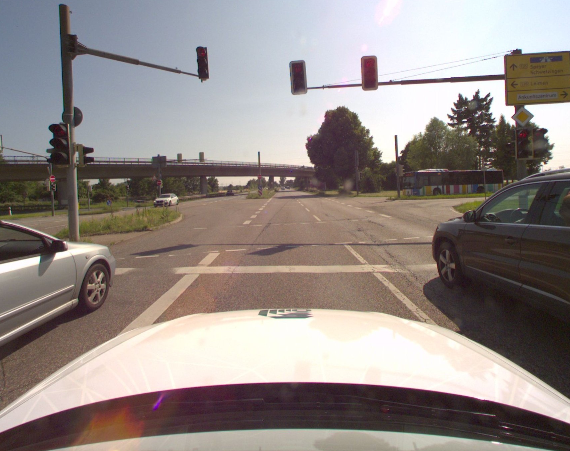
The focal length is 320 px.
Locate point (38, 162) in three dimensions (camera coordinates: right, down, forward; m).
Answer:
(-35.55, -8.89, 45.38)

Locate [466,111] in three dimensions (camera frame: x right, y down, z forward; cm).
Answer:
(3461, -2131, 5997)

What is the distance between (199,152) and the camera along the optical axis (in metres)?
43.0

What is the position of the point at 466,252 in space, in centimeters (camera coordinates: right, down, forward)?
(238, 34, 434)

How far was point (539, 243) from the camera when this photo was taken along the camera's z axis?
3.15 meters

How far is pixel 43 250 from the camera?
12.0ft

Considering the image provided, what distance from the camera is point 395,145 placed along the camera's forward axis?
31.9 metres

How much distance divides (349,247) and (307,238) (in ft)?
5.71

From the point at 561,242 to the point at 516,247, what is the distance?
53 cm

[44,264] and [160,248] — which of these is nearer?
[44,264]

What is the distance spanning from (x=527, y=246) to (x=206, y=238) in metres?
8.33

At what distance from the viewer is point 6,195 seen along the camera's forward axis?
72.5 metres

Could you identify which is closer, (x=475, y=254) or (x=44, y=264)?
(x=44, y=264)

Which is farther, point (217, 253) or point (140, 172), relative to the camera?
point (140, 172)

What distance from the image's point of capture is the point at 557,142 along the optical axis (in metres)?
63.8

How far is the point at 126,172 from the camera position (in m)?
57.4

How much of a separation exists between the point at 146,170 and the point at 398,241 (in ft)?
198

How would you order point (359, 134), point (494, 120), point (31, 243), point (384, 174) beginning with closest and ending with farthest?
point (31, 243) < point (359, 134) < point (494, 120) < point (384, 174)

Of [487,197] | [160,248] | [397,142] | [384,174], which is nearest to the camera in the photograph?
[487,197]

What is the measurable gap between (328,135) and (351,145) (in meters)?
4.08

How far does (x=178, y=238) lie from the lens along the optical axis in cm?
1005

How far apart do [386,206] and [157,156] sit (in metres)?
32.5

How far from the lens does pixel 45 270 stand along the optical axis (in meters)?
3.37
